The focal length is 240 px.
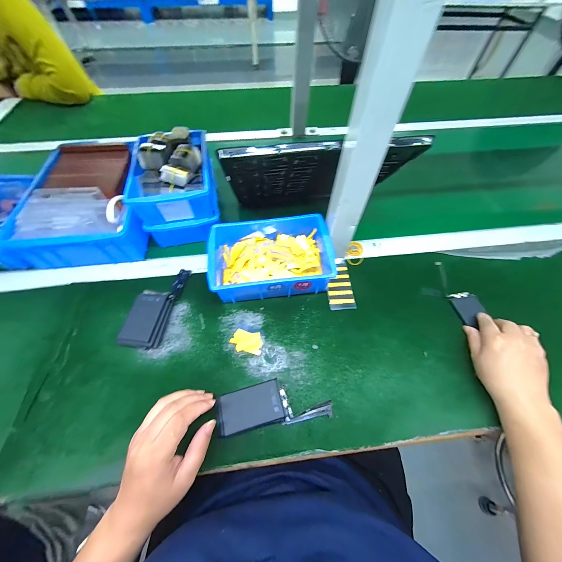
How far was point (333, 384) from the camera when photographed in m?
0.344

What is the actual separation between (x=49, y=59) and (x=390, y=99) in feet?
3.436

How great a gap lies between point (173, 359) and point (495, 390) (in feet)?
1.472

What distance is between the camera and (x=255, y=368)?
13.98 inches

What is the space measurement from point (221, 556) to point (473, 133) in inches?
67.21

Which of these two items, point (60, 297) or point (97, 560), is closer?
point (97, 560)

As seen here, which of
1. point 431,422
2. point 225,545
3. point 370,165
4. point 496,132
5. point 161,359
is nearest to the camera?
point 225,545

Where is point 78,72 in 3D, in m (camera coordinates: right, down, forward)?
(-0.663, -0.683, 0.781)

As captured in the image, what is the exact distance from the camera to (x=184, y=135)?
456mm

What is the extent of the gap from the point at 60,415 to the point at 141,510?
20.4 centimetres

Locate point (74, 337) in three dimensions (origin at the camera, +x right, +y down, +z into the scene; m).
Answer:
(-0.331, 0.090, 0.383)

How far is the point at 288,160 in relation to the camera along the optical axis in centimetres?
34.6

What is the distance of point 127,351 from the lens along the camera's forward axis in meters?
0.371

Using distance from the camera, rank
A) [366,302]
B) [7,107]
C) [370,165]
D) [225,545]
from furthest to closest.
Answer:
[7,107]
[366,302]
[370,165]
[225,545]

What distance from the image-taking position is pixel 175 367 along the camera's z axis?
14.09 inches

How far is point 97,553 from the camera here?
222 millimetres

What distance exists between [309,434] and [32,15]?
124.8cm

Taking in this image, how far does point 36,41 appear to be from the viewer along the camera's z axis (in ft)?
2.206

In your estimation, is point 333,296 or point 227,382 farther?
point 333,296

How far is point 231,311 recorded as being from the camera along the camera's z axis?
405 millimetres

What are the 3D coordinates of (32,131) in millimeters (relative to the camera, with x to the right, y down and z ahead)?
(-883, -530, 848)

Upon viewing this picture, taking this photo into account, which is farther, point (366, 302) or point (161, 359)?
point (366, 302)

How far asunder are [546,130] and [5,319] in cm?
178.4
